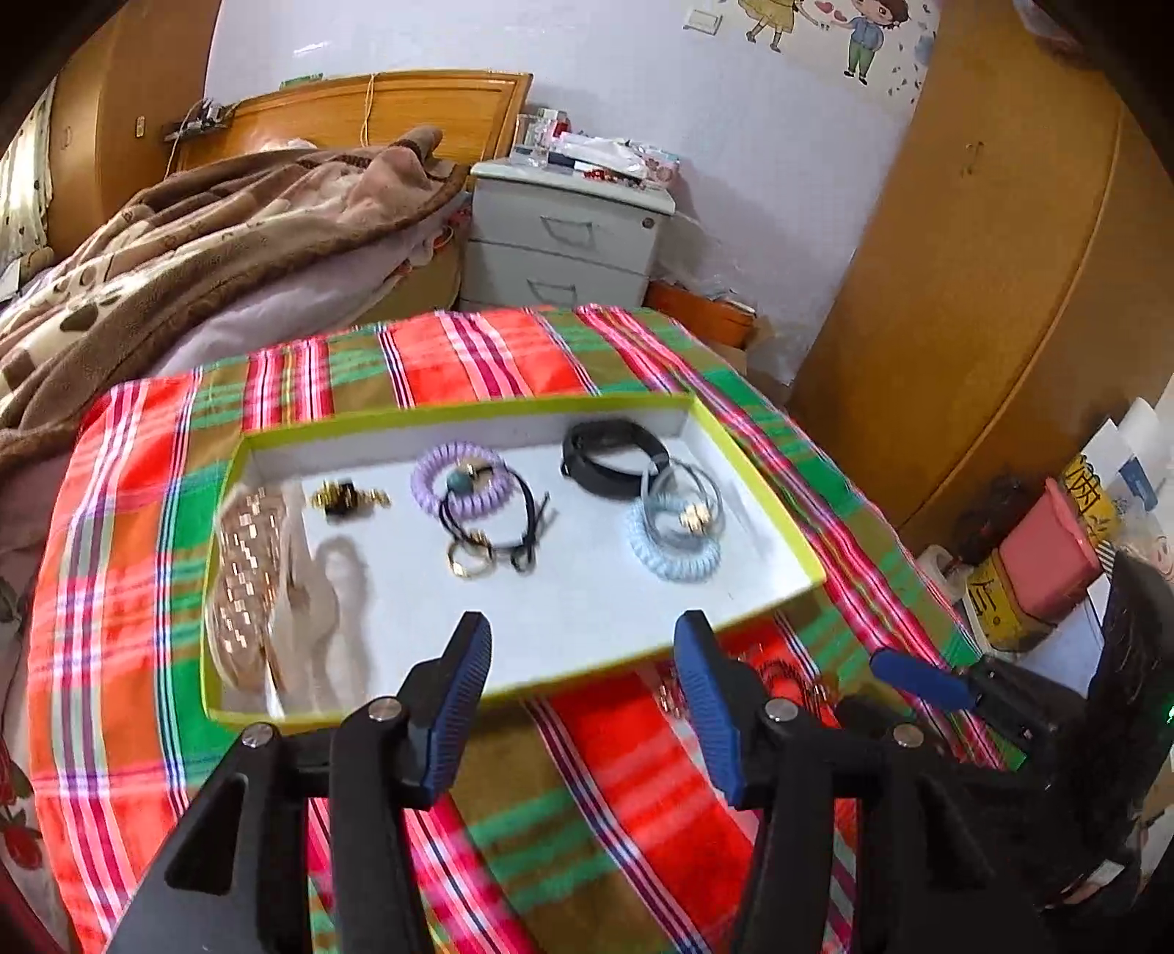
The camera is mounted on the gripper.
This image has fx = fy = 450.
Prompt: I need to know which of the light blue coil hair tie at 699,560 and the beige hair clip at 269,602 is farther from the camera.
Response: The light blue coil hair tie

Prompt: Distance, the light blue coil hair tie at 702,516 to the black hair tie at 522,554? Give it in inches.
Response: 3.7 in

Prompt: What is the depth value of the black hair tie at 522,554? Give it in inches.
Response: 8.4 in

